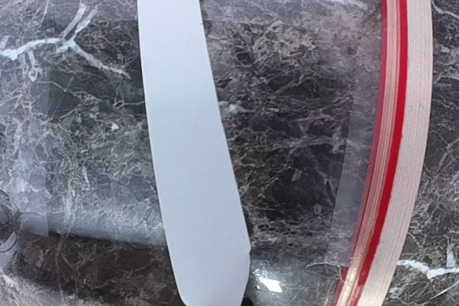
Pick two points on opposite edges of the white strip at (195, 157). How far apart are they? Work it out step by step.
Real size ≈ 3.6 cm
Endpoints: (154, 165), (228, 151)
Apparent size = √((228 - 154)² + (165 - 151)²) = 75 px
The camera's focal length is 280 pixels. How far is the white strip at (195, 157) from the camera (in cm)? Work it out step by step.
Distance from the camera = focal length × real size / apparent size = 280 × 3.6 / 75 = 13.4 cm
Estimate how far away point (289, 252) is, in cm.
13.5
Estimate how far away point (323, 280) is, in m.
0.136
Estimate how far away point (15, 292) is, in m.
0.155
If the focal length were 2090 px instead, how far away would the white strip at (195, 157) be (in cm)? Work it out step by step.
Distance from the camera = focal length × real size / apparent size = 2090 × 3.6 / 75 = 100.3 cm
